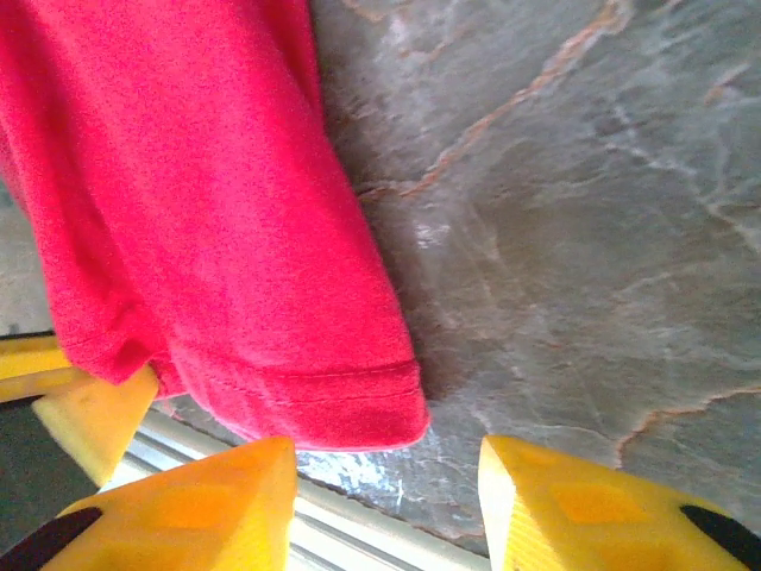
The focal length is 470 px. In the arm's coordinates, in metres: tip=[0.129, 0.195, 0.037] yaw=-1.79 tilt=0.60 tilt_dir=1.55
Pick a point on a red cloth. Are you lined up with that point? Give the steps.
Red cloth: at (175, 175)
Going straight down, the gripper lands at: (428, 403)
Error right in the image: about -0.066 m
Error up in the image: about 0.043 m
Image right, in the arm's axes = (cos(yaw), sin(yaw)) = (cos(-1.79), sin(-1.79)) = (-0.217, -0.976)
Image up, in the arm's axes = (-sin(yaw), cos(yaw)) = (0.976, -0.217)
Move = error right * image right + error up * image up = -0.066 * (-0.217, -0.976) + 0.043 * (0.976, -0.217) = (0.056, 0.055) m
New position = tip + move = (0.129, 0.195) + (0.056, 0.055) = (0.185, 0.250) m
Distance to move = sqrt(0.056^2 + 0.055^2) = 0.078 m
Lined up (within 0.02 m)? 0.078 >= 0.02, so no
